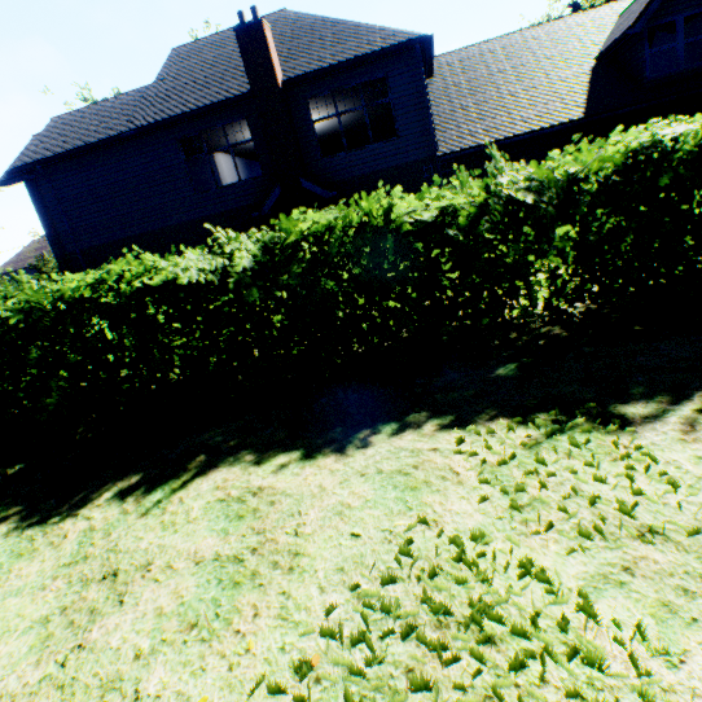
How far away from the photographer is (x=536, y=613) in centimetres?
224

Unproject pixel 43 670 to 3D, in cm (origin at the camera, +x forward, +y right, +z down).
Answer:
(289, -195, 203)

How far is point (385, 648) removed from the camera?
224 cm

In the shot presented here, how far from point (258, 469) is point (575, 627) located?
9.56 feet

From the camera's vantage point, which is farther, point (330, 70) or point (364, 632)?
point (330, 70)

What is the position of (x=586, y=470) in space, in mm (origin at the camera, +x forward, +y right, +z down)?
(3101, 1787, 899)

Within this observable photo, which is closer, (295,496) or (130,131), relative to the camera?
(295,496)

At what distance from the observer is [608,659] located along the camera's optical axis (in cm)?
204

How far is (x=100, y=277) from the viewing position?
245 inches

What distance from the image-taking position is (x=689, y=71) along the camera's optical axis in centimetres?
1147

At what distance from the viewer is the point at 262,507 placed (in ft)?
11.9

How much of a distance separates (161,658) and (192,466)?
231 cm

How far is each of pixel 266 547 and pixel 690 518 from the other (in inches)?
112

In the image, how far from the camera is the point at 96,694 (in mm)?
2510

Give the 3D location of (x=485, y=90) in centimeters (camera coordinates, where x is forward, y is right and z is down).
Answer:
(1432, 492, -955)

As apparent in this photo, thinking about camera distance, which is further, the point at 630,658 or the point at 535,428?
the point at 535,428

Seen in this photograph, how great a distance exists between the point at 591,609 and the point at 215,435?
4242 millimetres

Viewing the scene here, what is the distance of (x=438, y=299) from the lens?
17.5 feet

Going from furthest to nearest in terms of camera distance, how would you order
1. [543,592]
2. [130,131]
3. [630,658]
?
[130,131] → [543,592] → [630,658]

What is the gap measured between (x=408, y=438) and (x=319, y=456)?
891 mm

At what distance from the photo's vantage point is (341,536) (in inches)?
119

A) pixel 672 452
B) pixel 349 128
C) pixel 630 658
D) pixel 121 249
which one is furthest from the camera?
pixel 349 128

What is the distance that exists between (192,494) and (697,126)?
6.45 metres
